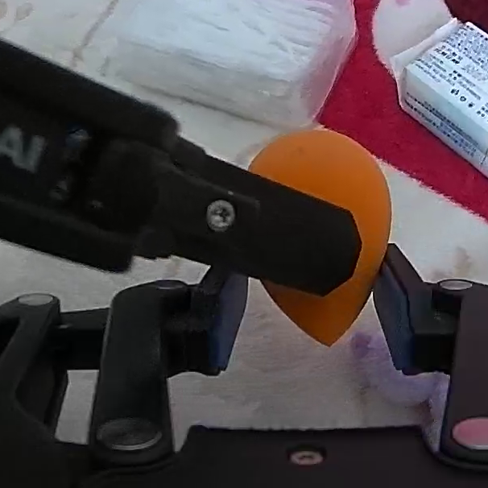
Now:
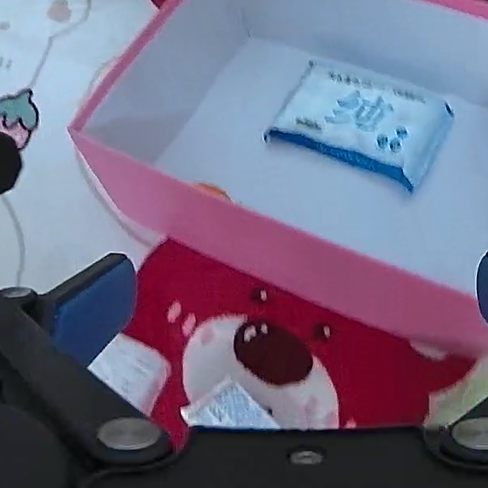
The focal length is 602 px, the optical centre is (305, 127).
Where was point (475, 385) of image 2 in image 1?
out of view
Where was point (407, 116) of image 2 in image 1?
out of view
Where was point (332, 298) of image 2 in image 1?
out of view
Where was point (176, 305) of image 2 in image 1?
out of view
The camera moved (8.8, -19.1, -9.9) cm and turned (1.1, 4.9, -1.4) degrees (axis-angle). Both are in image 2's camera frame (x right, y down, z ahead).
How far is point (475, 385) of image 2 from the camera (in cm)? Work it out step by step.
Match in image 1: out of view, so can't triangulate
Estimated depth ≈ 34.6 cm
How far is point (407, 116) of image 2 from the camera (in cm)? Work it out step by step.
Match in image 1: out of view, so can't triangulate
Estimated depth ≈ 44.0 cm
